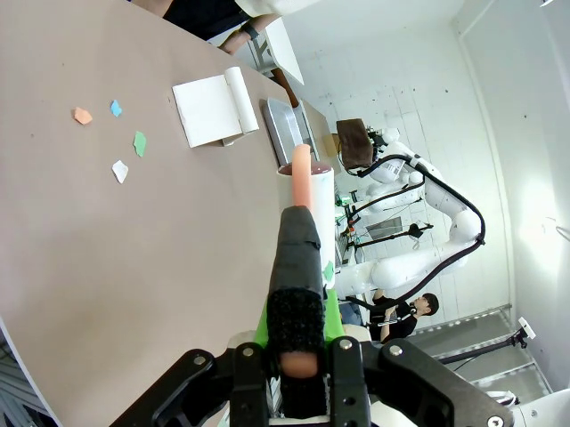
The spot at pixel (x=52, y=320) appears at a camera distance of 20 cm.
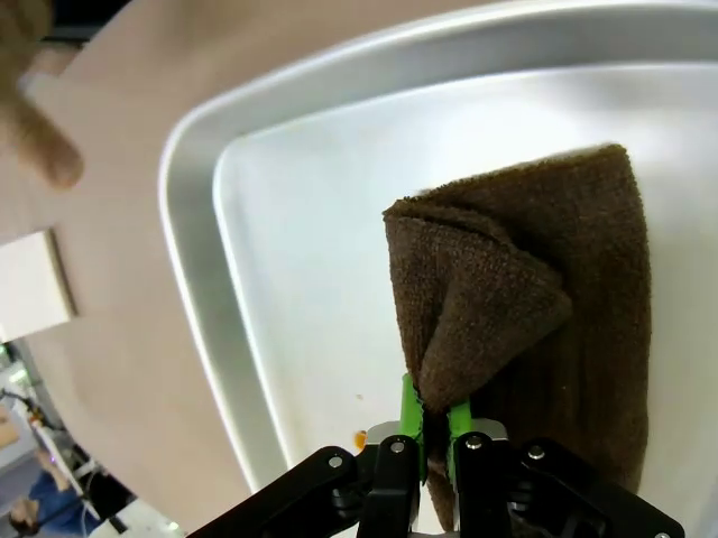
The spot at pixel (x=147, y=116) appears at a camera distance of 22 cm.
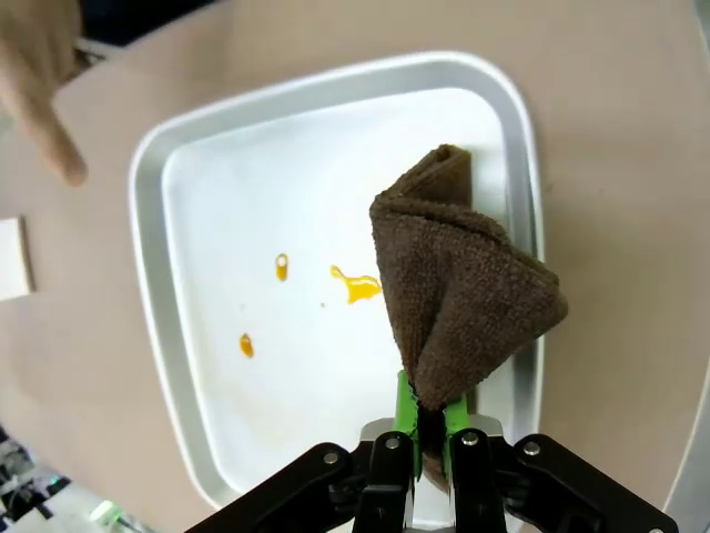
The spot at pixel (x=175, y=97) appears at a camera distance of 29 cm.
